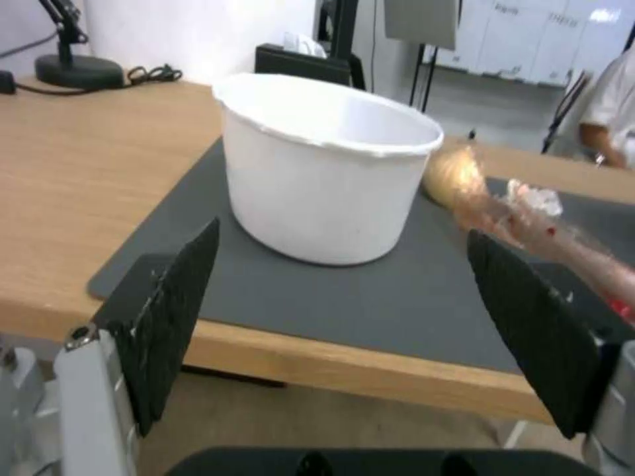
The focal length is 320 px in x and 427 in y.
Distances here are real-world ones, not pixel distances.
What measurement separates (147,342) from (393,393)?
203 mm

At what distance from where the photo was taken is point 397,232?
0.32m

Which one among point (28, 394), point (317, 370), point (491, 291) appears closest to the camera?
point (28, 394)

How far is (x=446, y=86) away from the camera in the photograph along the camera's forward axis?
280.9cm

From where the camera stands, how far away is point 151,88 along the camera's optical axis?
68.0 centimetres

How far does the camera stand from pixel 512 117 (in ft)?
9.40

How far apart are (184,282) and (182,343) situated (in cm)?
1.4

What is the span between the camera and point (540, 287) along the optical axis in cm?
8.6

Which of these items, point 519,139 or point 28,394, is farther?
point 519,139

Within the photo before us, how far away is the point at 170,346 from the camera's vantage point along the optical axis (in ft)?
0.30

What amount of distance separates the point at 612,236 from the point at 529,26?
2738 mm

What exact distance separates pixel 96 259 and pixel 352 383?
22.2cm

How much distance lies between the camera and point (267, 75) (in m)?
0.39

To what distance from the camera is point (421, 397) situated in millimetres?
242

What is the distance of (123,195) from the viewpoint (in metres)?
0.34

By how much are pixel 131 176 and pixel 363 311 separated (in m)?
0.30

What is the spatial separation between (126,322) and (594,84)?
2.39 m

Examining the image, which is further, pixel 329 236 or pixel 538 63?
pixel 538 63

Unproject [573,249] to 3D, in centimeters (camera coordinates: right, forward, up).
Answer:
(27.2, 33.8, -0.8)

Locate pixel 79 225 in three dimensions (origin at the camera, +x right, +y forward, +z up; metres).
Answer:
(-0.220, 0.294, 0.010)

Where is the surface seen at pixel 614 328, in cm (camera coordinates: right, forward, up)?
(6.8, 7.3, -1.5)

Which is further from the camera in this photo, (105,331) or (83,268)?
(83,268)

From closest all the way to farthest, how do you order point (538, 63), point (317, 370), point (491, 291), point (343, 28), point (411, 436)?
1. point (491, 291)
2. point (317, 370)
3. point (343, 28)
4. point (411, 436)
5. point (538, 63)
